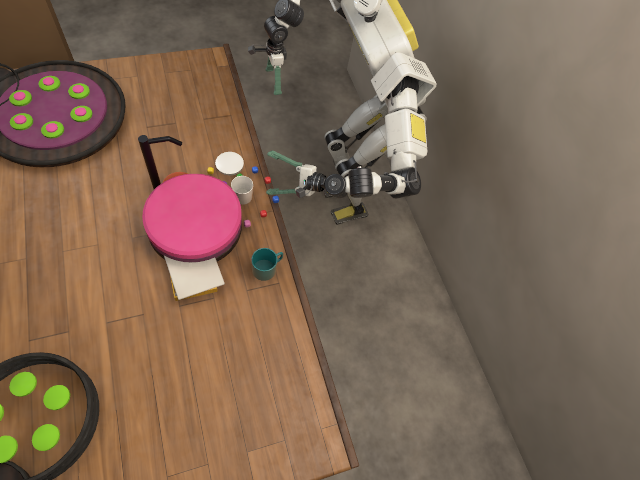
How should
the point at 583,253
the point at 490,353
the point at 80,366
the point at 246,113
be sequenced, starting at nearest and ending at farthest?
the point at 80,366 → the point at 583,253 → the point at 246,113 → the point at 490,353

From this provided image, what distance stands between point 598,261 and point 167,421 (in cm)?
161.1

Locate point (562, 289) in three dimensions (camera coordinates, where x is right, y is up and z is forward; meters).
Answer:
(0.976, -0.199, 1.959)

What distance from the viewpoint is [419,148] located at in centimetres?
183.2

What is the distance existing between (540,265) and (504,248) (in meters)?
0.238

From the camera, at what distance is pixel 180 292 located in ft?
5.979

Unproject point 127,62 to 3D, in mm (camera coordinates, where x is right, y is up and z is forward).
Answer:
(-953, 879, 2412)

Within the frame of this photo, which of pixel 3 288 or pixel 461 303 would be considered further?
pixel 461 303

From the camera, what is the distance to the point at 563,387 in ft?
6.808

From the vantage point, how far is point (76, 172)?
2072 mm

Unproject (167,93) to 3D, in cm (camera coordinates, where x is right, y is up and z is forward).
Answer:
(-73.4, 70.5, 234.5)

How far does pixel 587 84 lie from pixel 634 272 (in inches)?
25.52

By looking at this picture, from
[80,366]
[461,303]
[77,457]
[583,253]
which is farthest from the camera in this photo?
[461,303]

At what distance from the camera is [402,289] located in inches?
113.28

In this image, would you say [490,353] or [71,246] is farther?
[490,353]

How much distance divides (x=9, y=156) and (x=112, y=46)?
1.878 meters

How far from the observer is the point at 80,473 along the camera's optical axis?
1539 millimetres

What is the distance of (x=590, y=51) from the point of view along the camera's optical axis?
1604mm

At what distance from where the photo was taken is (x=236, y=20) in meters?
3.851

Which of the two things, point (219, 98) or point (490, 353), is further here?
point (490, 353)

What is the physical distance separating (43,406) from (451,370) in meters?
1.957

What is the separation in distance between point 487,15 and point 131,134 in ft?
5.366

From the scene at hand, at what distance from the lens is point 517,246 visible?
7.149 ft
